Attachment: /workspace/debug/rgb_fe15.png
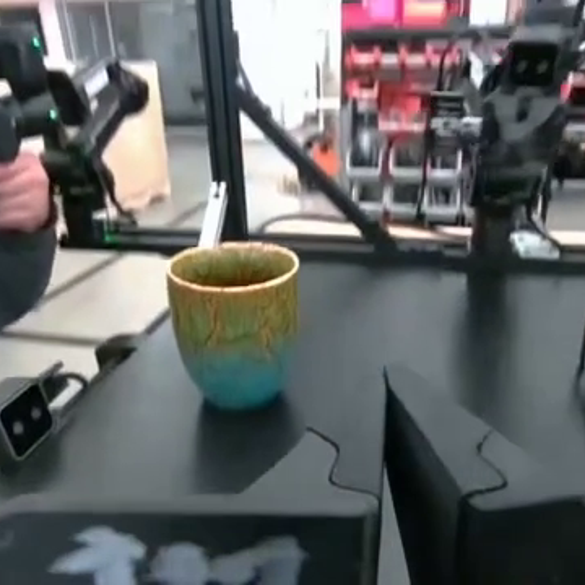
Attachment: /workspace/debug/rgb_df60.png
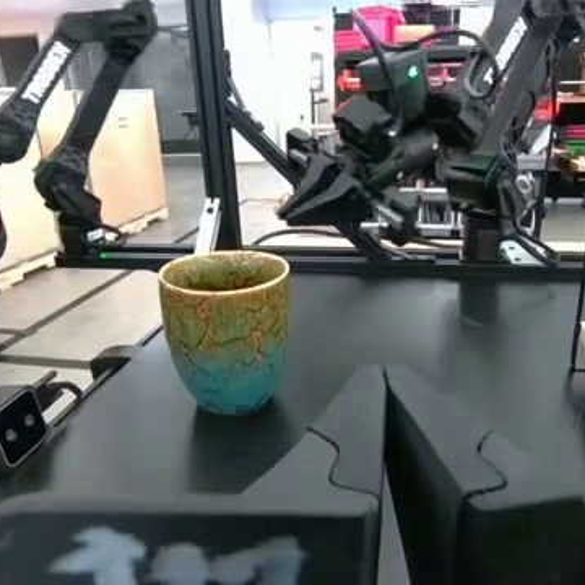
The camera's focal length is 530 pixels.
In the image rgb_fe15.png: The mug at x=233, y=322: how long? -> About 13.4 cm, I think.
